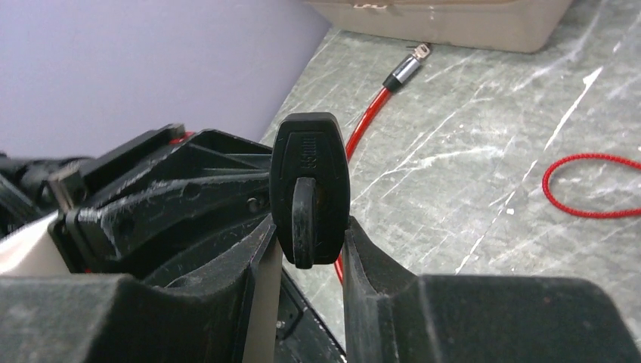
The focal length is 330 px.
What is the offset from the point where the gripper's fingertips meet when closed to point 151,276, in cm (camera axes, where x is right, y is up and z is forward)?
(-7.6, -2.6, 0.2)

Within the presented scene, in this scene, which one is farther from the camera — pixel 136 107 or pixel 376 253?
pixel 136 107

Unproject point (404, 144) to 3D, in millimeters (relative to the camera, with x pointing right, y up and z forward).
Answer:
(112, 51, 472)

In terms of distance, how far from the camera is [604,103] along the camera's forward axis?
0.327 meters

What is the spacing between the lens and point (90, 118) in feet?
1.844

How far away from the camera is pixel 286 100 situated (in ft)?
2.346

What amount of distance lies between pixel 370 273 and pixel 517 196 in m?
0.334

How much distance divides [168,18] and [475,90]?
0.510m

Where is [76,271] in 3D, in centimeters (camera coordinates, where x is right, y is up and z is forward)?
(-10.9, -4.0, 14.1)

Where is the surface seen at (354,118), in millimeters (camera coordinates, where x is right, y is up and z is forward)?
(47, 105, 558)

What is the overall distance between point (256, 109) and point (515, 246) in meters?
0.564

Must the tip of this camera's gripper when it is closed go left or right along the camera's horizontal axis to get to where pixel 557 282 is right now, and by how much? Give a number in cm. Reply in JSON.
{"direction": "right", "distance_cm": 2.9}

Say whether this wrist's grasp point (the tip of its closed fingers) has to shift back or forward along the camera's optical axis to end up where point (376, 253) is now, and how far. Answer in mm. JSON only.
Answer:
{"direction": "back", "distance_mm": 53}

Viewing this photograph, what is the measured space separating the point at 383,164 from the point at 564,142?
0.219 meters

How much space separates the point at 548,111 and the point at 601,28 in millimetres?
105

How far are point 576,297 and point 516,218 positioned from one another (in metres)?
0.360

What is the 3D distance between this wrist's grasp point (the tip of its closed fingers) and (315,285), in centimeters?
36.6

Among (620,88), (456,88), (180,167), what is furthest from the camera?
(456,88)

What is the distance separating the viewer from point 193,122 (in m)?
0.658

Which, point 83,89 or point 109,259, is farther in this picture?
point 83,89

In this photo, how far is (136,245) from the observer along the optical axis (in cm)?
13.9

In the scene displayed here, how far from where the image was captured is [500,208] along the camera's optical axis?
1.173ft

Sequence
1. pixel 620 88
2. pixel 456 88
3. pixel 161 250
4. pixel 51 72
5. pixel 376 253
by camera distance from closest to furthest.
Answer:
1. pixel 376 253
2. pixel 161 250
3. pixel 620 88
4. pixel 456 88
5. pixel 51 72

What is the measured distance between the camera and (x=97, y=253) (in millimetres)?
136

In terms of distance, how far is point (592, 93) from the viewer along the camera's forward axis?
0.338 m

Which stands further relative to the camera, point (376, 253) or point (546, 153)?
point (546, 153)

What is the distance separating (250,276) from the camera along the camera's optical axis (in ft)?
0.261
